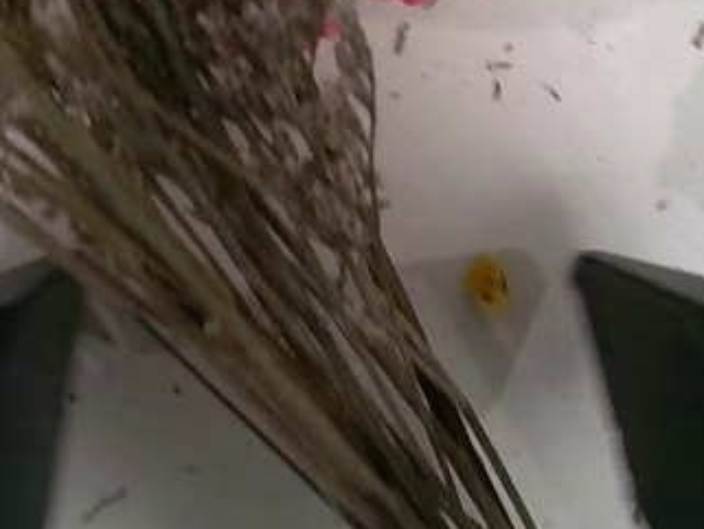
the surface at 490,431 distance to camera: 0.119 m.
the surface at 121,365 depth value: 0.111 m.
farther item, the surface at 466,172 vs the surface at 62,433: The surface at 466,172.
the surface at 62,433 / the surface at 121,365 distance: 0.013 m.
